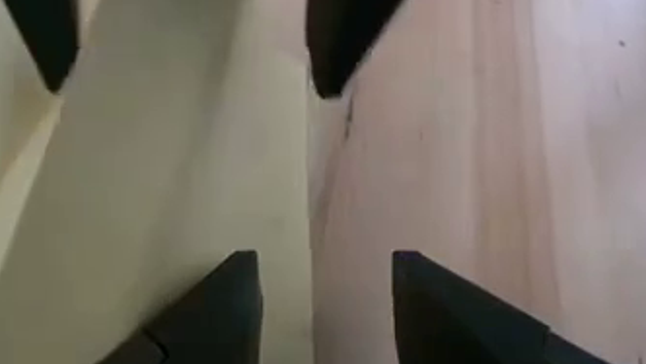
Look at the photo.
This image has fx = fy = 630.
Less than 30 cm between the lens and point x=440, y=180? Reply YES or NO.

YES

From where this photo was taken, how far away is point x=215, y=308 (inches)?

I'd estimate 3.2 in.

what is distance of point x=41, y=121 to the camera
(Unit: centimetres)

The camera is 10.4 cm from point x=41, y=121.

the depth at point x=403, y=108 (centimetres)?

Its depth is about 16.4 cm.

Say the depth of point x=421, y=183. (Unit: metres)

Estimated at 0.156 m.

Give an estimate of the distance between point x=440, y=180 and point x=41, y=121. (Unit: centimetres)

They're about 9.6 cm apart.

